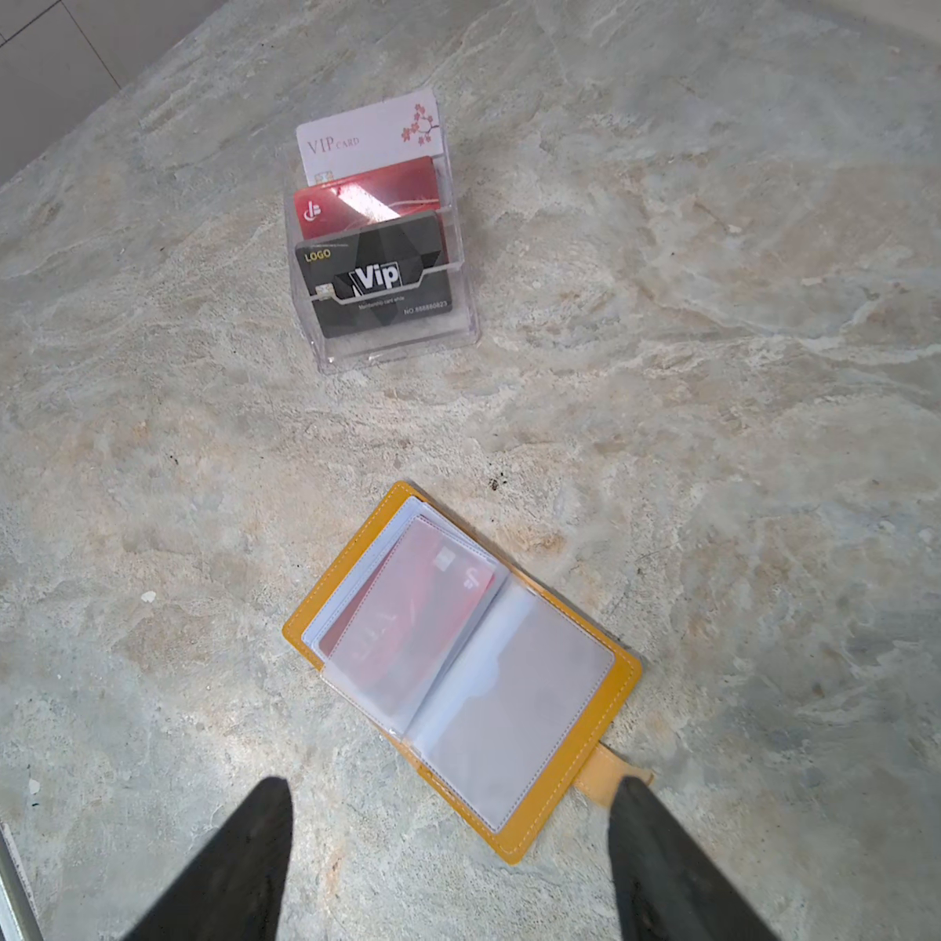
The card holder at (494,684) right or left of gripper? Return JSON.
Answer: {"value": "right"}
To reach the pale vip card at (390,132), does the gripper need to move down or up in the image? Return JSON.
Answer: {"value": "up"}
Is the dark red card at (395,190) at a distance of at most 30 in from the gripper's fingertips, in a straight line? Return JSON.
Answer: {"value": true}
vertically in the picture, does the card holder at (494,684) go down or up to reach the black vip card at (374,259)? Return JSON.
Answer: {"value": "up"}
If the robot's other arm moved the black vip card at (374,259) into line with this gripper, toward which side of the image would it move it? Return JSON.
Answer: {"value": "right"}
How should the gripper move laterally to back off from the pale vip card at (390,132): to the right or to the left? Return JSON.
Answer: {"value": "right"}
Along the gripper's pointing axis, does a displacement of 30 in leave the fingertips short of the plane level with the pale vip card at (390,132)? Return JSON.
Answer: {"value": false}
Looking at this image, if the gripper moves 11 in forward, will the fingertips travel beyond the card holder at (494,684)? Return JSON.
Answer: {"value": true}
